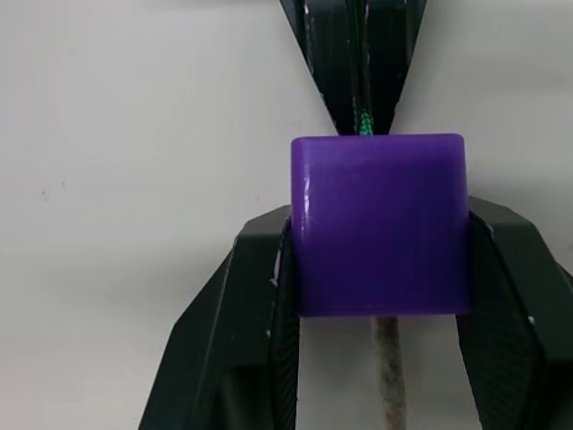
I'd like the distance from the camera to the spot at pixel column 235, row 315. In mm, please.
66 millimeters or so.
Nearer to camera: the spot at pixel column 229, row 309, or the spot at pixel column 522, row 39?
That's the spot at pixel column 229, row 309.
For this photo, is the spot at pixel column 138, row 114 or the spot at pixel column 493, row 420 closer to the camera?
The spot at pixel column 493, row 420 is nearer the lens.
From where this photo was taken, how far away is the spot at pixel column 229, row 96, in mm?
Estimated at 110 millimeters.
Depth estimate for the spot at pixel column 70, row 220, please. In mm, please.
Around 113 millimeters.
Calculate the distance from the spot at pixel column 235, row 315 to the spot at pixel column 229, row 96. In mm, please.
About 60 millimeters, straight-line.
